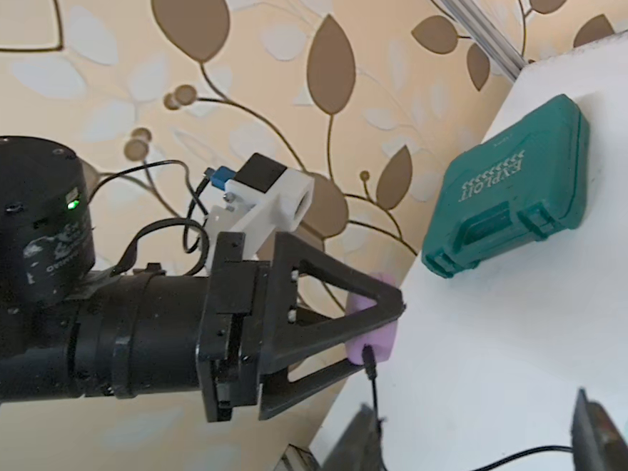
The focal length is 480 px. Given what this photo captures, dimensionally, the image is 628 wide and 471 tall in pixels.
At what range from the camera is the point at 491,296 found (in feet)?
1.863

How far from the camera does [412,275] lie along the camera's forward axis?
78.3 cm

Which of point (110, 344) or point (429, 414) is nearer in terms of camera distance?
point (110, 344)

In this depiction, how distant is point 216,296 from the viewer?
284 millimetres

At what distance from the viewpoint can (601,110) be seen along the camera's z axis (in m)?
0.556

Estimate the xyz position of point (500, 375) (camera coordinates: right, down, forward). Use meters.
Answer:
(0.193, 0.138, 0.487)

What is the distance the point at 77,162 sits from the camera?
0.283m

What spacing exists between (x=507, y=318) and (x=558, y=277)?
75 millimetres

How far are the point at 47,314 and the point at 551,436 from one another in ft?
1.192

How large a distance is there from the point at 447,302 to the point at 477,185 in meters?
0.156

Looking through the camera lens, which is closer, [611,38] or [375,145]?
[611,38]

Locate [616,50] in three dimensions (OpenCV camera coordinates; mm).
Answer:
(439, -252, 595)

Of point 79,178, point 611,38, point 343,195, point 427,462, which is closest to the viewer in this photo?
point 79,178

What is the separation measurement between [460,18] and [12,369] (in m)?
0.812

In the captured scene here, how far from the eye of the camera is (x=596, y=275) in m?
0.433

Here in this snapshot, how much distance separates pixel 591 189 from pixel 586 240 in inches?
2.79

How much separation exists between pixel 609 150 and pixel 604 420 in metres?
0.529

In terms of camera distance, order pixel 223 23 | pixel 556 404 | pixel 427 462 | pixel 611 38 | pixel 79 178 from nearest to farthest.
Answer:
pixel 79 178, pixel 556 404, pixel 427 462, pixel 611 38, pixel 223 23

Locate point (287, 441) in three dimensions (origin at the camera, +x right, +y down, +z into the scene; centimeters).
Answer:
(-2.4, 28.8, 82.7)

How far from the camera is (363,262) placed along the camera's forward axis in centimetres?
85.1

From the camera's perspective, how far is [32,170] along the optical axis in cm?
27.4

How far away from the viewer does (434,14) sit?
33.60 inches

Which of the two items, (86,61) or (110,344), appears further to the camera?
(86,61)
